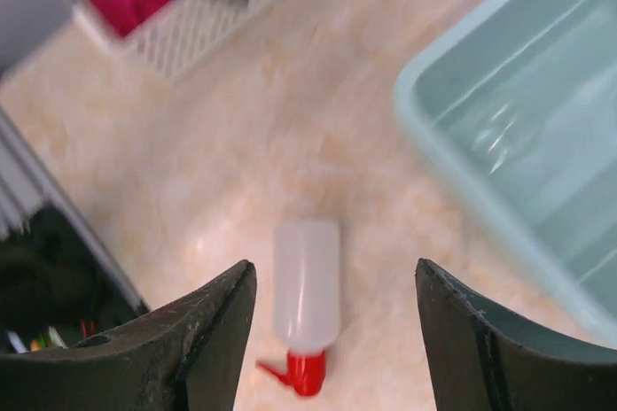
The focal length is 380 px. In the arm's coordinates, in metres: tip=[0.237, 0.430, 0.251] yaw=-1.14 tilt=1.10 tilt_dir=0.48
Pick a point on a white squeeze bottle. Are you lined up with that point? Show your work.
White squeeze bottle: pixel (306, 250)
Spot straight below the gripper: (361, 288)
Error right in the picture ≈ -0.044 m
Error up in the picture ≈ 0.030 m
Picture right, in the arm's axes = (cos(yaw), sin(yaw)) = (cos(-1.14), sin(-1.14)) = (0.418, -0.909)
Picture up, in the arm's axes = (-sin(yaw), cos(yaw)) = (0.909, 0.418)
Move = error right · picture right + error up · picture up = -0.044 · (0.418, -0.909) + 0.030 · (0.909, 0.418) = (0.009, 0.053) m
New position = tip + move = (0.237, 0.430) + (0.009, 0.053) = (0.246, 0.483) m
Length of the move = √(0.009² + 0.053²) = 0.054 m
Lined up (within 0.02 m)? 0.054 ≥ 0.02, so no
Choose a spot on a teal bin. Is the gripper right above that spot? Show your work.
Teal bin: pixel (598, 205)
Spot straight below the gripper: (361, 288)
Error right in the picture ≈ 0.219 m
Error up in the picture ≈ 0.074 m
Picture right, in the arm's axes = (cos(yaw), sin(yaw)) = (cos(-1.14), sin(-1.14)) = (0.418, -0.909)
Picture up, in the arm's axes = (-sin(yaw), cos(yaw)) = (0.909, 0.418)
Move = error right · picture right + error up · picture up = 0.219 · (0.418, -0.909) + 0.074 · (0.909, 0.418) = (0.159, -0.168) m
New position = tip + move = (0.237, 0.430) + (0.159, -0.168) = (0.396, 0.262) m
Length of the move = √(0.159² + (-0.168)²) = 0.231 m
Lined up (within 0.02 m)? 0.231 ≥ 0.02, so no
